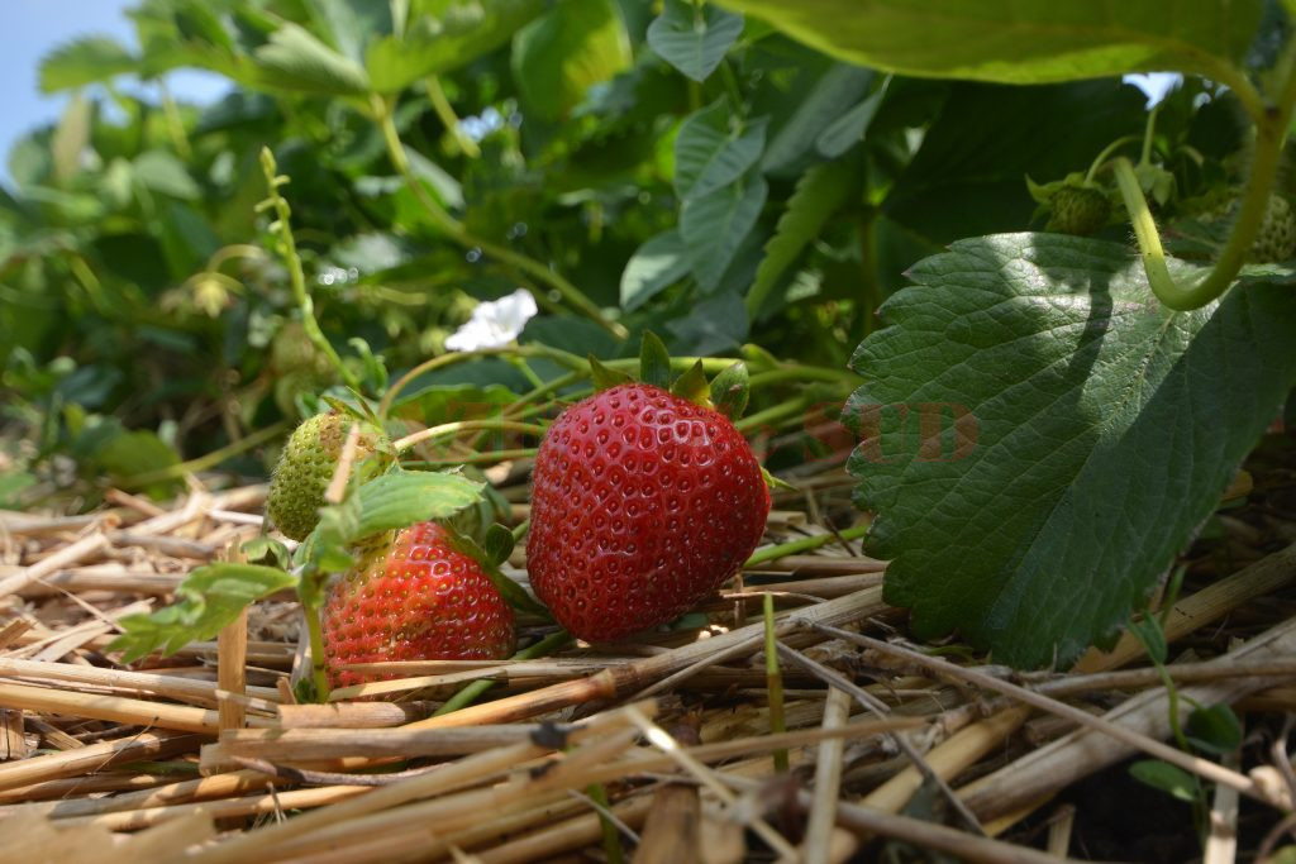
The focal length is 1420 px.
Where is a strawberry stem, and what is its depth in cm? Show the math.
Location: (298, 266)
Opposite edges: (261, 149), (357, 390)
Size in the image = √((357 − 261)² + (390 − 149)²) = 259 px
Physical size ≈ 4.6 cm
Distance from the camera = focal length × physical size / size in the image = 1420 × 4.6 / 259 = 25.2 cm
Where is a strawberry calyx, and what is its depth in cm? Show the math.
Location: (680, 385)
Opposite edges: (589, 361), (748, 392)
Size in the image = √((748 − 589)² + (392 − 361)²) = 162 px
Physical size ≈ 2.5 cm
Distance from the camera = focal length × physical size / size in the image = 1420 × 2.5 / 162 = 21.9 cm
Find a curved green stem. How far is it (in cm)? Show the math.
Location: (479, 240)
Opposite edges: (370, 104), (627, 337)
Size in the image = √((627 − 370)² + (337 − 104)²) = 347 px
Physical size ≈ 8.3 cm
Distance from the camera = focal length × physical size / size in the image = 1420 × 8.3 / 347 = 34.0 cm
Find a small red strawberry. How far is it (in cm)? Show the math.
Location: (641, 510)
Opposite edges: (560, 623), (710, 410)
Size in the image = √((710 − 560)² + (623 − 410)²) = 261 px
Physical size ≈ 3.8 cm
Distance from the camera = focal length × physical size / size in the image = 1420 × 3.8 / 261 = 20.7 cm
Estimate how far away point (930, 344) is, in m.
0.210
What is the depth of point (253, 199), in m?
0.396
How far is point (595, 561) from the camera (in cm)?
20.3
